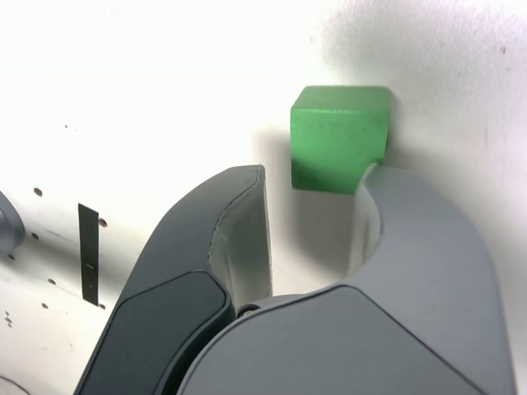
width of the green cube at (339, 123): 1.6in.
